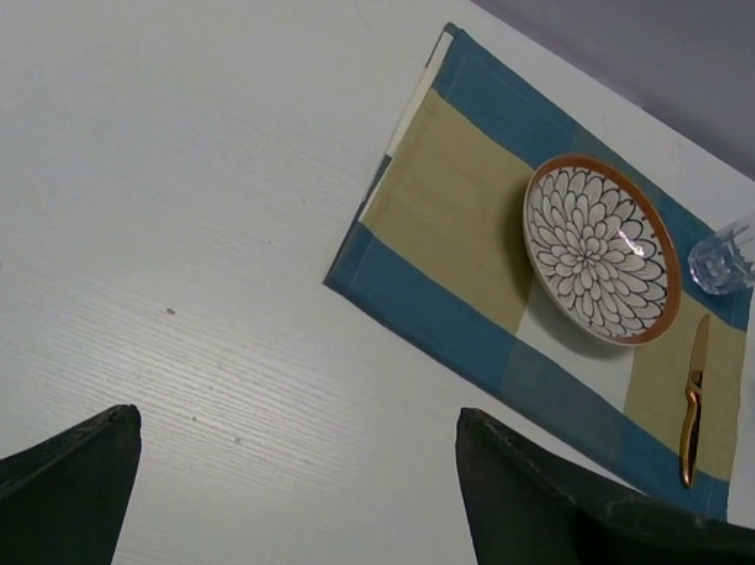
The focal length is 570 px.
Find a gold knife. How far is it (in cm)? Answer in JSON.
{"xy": [697, 363], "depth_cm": 61.8}
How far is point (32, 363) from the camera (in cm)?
37.2
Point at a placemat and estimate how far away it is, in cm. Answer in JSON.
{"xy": [432, 261], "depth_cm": 51.4}
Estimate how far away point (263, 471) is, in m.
0.408
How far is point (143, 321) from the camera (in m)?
0.406
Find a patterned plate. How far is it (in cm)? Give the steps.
Location: (599, 246)
Edges: (543, 164), (657, 335)
Size in pixels = √((657 − 543)² + (335 − 164)²) = 206 px
True size ≈ 20.6 cm
Depth = focal length × true size / size in pixels = 570 × 20.6 / 206 = 57.0 cm
